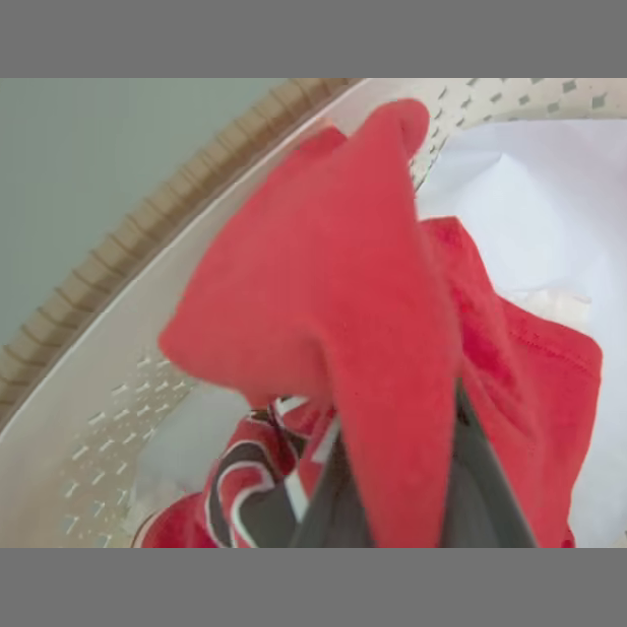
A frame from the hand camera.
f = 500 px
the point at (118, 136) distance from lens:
31 centimetres.
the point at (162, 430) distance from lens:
24 centimetres.
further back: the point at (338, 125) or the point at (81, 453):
The point at (81, 453).
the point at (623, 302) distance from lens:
22 centimetres.
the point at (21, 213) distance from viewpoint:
32 centimetres.
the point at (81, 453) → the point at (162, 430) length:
5 centimetres.
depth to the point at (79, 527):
20 centimetres.
